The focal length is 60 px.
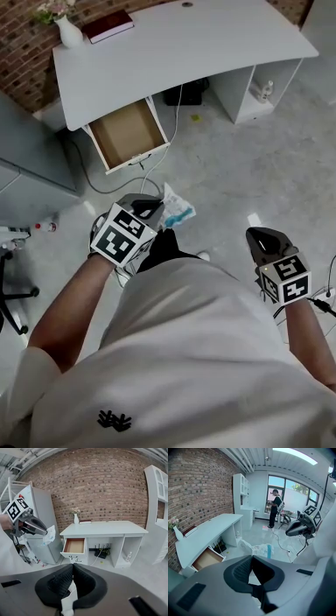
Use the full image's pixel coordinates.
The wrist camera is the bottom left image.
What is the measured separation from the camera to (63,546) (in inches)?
64.96

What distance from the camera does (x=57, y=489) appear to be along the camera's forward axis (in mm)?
1110

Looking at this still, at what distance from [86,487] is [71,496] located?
0.378 m

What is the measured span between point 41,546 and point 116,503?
5.969ft

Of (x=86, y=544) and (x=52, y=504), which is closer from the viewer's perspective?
(x=86, y=544)

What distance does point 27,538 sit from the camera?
0.909 metres

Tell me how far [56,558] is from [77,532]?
908mm

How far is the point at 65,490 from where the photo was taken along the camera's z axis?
1123 millimetres

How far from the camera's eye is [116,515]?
4.222 ft

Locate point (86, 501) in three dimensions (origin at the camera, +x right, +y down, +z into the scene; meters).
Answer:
(0.062, -0.639, 1.212)

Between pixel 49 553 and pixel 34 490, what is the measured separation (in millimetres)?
1195

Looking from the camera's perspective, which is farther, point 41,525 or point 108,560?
point 108,560

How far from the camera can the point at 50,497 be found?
1077 mm

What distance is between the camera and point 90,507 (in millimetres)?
1256

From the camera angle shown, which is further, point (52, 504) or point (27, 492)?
point (52, 504)

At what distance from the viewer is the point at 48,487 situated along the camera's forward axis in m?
1.085

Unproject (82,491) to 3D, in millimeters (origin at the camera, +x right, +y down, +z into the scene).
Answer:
(-8, -857, 1133)
